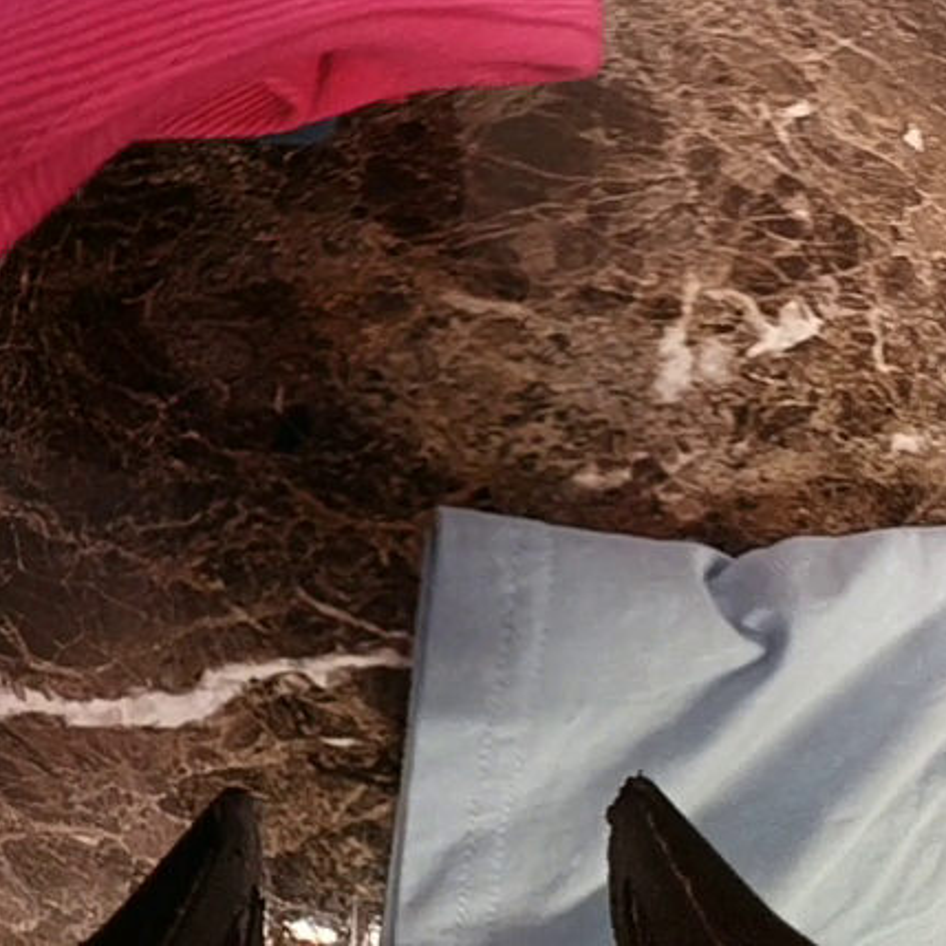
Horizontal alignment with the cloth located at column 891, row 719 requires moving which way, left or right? right
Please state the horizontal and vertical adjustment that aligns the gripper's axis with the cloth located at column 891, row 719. 103 mm to the right / 31 mm down
